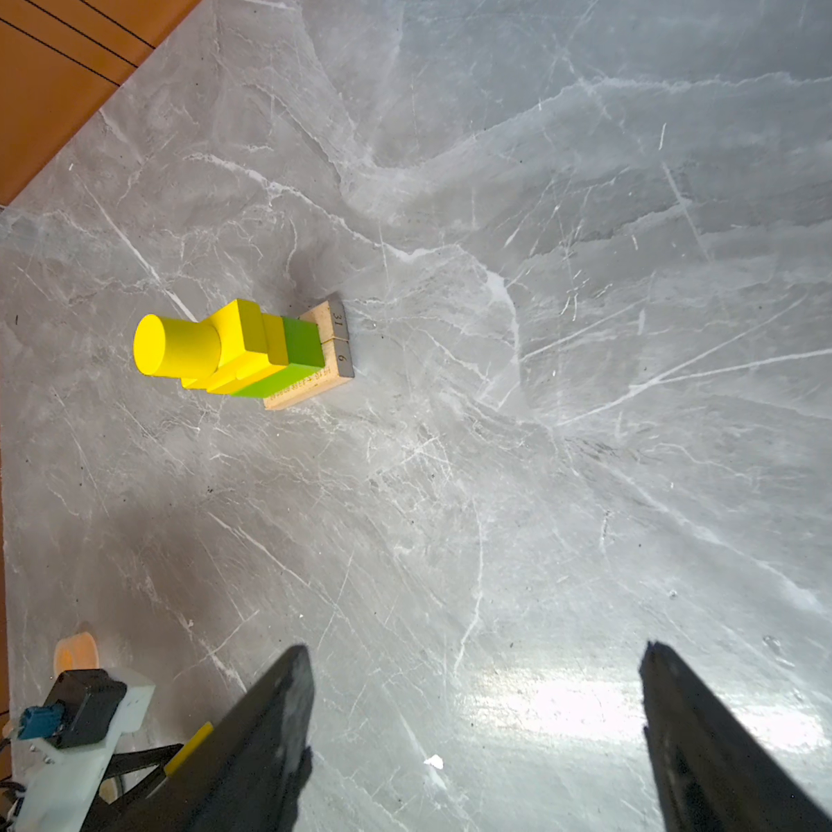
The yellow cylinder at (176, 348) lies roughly 0.232 meters from the fingertips.
